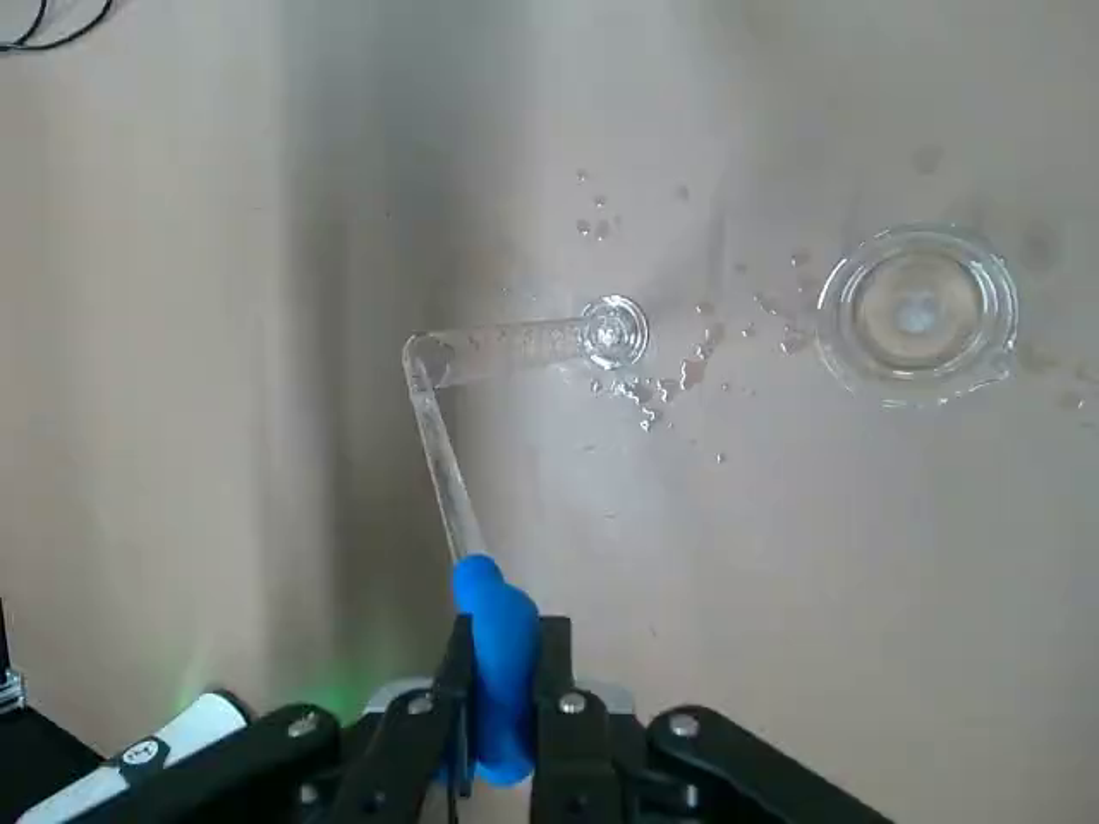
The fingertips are 382 mm off the table.
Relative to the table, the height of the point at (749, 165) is 0 mm.
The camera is 502 mm above the table.
